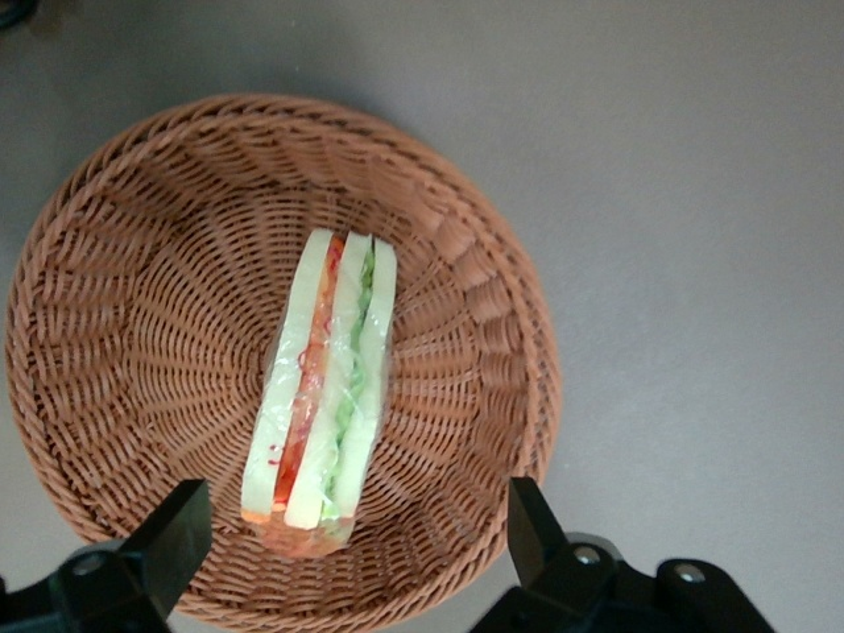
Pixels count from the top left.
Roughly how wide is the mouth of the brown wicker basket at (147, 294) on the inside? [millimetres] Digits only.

270

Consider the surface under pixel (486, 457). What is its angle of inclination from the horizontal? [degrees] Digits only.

66

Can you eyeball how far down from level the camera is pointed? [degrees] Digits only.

79

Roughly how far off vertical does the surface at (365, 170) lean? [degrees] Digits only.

31

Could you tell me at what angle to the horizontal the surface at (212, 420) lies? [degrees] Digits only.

5

